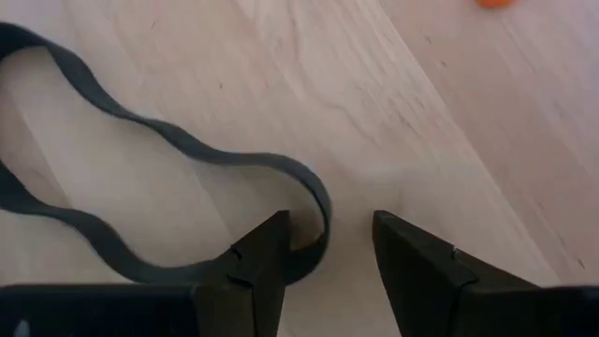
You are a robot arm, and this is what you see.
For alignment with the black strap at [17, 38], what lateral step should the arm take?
12.0cm left
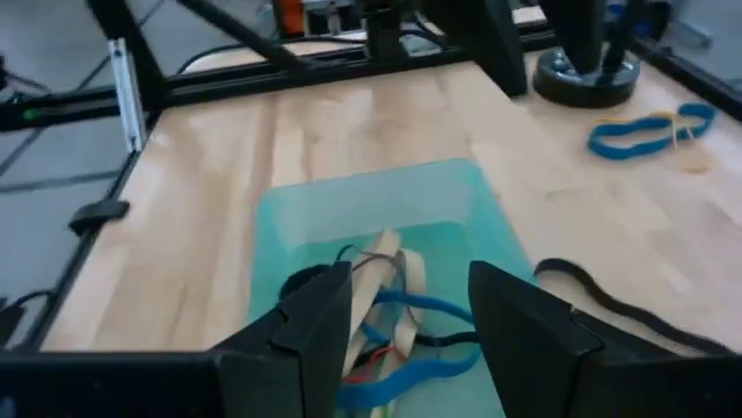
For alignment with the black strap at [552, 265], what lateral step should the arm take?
13.8cm right
